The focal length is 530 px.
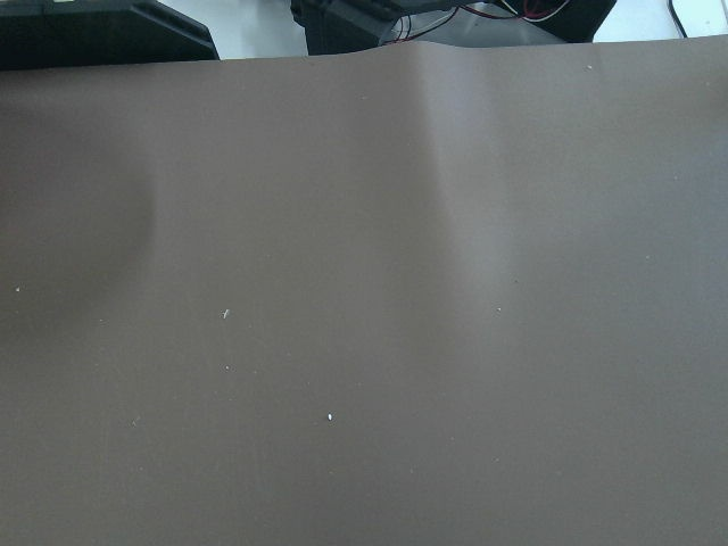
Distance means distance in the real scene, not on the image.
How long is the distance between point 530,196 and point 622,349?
126mm

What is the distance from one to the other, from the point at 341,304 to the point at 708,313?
26.0cm

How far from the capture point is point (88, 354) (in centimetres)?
35.8

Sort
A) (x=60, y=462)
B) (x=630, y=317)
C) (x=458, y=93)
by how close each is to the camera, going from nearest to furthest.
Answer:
(x=60, y=462) → (x=630, y=317) → (x=458, y=93)

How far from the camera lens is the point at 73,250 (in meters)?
0.375

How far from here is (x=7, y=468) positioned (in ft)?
1.115

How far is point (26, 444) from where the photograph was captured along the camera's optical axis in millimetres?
344

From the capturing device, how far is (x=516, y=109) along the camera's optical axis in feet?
1.344

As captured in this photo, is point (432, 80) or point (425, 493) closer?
point (425, 493)

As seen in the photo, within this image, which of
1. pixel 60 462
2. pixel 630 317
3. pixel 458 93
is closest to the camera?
pixel 60 462

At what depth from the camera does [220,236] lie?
38.0 cm

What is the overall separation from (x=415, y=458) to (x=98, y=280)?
250 mm

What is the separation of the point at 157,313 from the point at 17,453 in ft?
0.407

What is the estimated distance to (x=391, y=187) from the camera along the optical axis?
0.392m

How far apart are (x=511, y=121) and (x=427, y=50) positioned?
0.088 m

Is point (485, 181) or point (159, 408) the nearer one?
point (159, 408)

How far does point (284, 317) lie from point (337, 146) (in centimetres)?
13.5

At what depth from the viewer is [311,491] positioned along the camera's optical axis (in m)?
0.340

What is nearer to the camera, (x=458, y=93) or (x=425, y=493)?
(x=425, y=493)

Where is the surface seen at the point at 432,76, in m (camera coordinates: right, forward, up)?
(0.053, 0.414, 0.156)

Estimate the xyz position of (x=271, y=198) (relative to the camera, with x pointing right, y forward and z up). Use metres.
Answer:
(-0.068, 0.388, 0.057)

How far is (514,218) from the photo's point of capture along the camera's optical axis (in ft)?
1.273

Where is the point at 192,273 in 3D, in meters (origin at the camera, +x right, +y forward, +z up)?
(-0.121, 0.373, 0.002)
